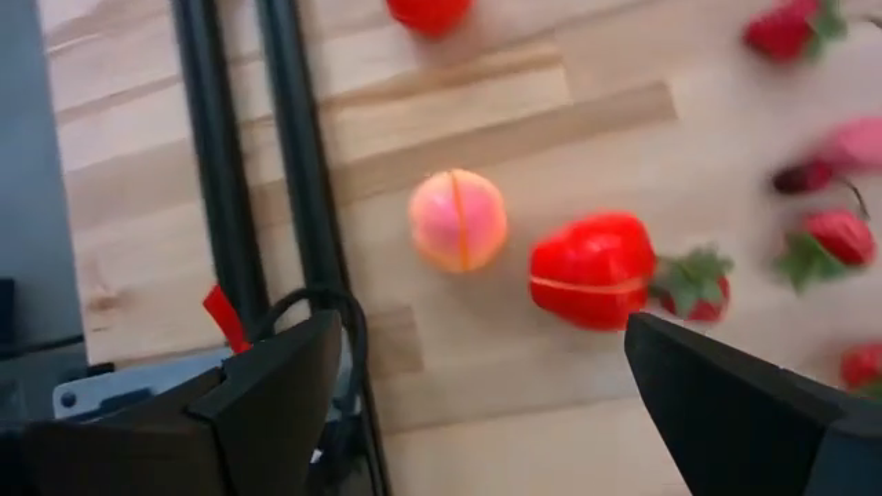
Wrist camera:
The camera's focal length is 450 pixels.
Looking down the gripper's axis, the fingertips are behind the strawberry near x=699, y=284 by 10.4 cm.
For the fingers to line up with the red tomato near x=593, y=269, the hand should shift 6.1 cm to the right.
Measured from the fingertips, the peach-coloured fruit near x=458, y=222 is 12.0 cm away.
In the pointing direction, the distance still to close between the jaws and the red tomato near x=593, y=269 is 10.3 cm.
